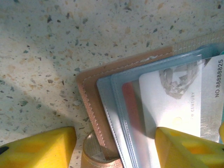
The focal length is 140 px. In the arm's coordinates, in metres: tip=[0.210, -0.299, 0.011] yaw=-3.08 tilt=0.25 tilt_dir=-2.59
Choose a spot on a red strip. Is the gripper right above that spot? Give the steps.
Red strip: pixel (128, 101)
Going straight down, the gripper lands at: (113, 133)
Offset right in the image ~ 0.009 m
Offset up in the image ~ 0.027 m
Image right, in the arm's axes = (cos(yaw), sin(yaw)) = (cos(-3.08), sin(-3.08)) = (-0.998, -0.062)
Image up, in the arm's axes = (-sin(yaw), cos(yaw)) = (0.062, -0.998)
Move = offset right * image right + offset up * image up = 0.009 * (-0.998, -0.062) + 0.027 * (0.062, -0.998) = (-0.007, -0.028) m
Goal = tip + move = (0.210, -0.299) + (-0.007, -0.028) = (0.203, -0.327) m
Length of the move = sqrt((-0.007)**2 + (-0.028)**2) = 0.029 m
Lined up (within 0.02 m)? 0.029 >= 0.02, so no
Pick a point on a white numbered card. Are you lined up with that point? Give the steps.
White numbered card: pixel (171, 101)
Going straight down, the gripper lands at: (113, 133)
Offset right in the image ~ 0.035 m
Offset up in the image ~ 0.025 m
Image right, in the arm's axes = (cos(yaw), sin(yaw)) = (cos(-3.08), sin(-3.08)) = (-0.998, -0.062)
Image up, in the arm's axes = (-sin(yaw), cos(yaw)) = (0.062, -0.998)
Move = offset right * image right + offset up * image up = 0.035 * (-0.998, -0.062) + 0.025 * (0.062, -0.998) = (-0.033, -0.027) m
Goal = tip + move = (0.210, -0.299) + (-0.033, -0.027) = (0.177, -0.326) m
Length of the move = sqrt((-0.033)**2 + (-0.027)**2) = 0.043 m
Lined up (within 0.02 m)? 0.043 >= 0.02, so no
